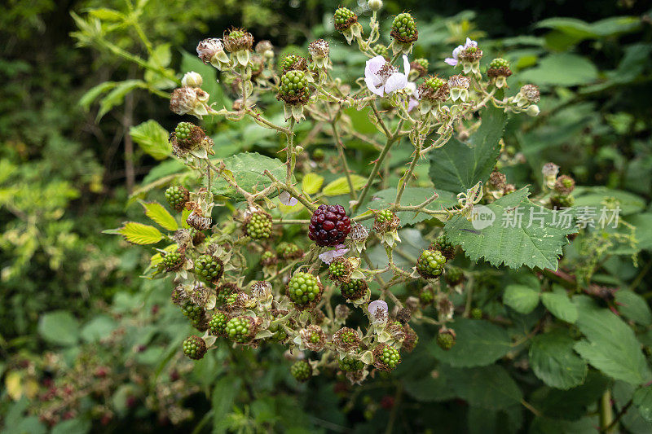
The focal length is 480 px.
Measured point to point, the ripe dark blackberry at (329, 225) and the large green leaf at (511, 235) are 9.1 centimetres apart.
The ripe dark blackberry at (329, 225) is approximately 1.9 centimetres in width.
